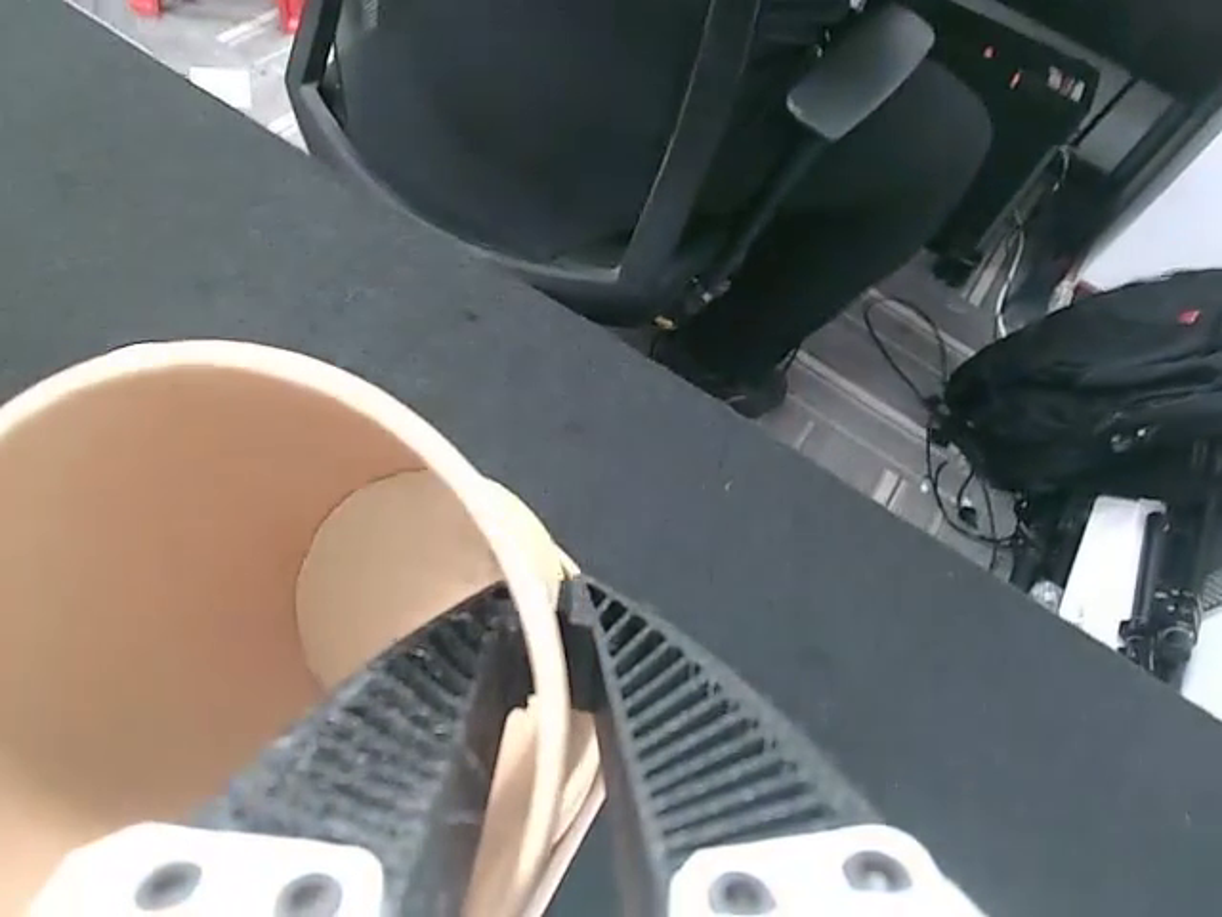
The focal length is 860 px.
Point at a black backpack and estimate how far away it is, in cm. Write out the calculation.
Pixel: (1096, 400)
Opposite edges: (1076, 302), (1076, 491)
Span in the image = 491 - 302 = 189 px
True span: about 17.5 cm
Depth = focal length * true span / span in the image = 860 * 17.5 / 189 = 79.6 cm
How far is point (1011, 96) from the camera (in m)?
0.86
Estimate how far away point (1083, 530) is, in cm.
79.3
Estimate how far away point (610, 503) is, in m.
0.38
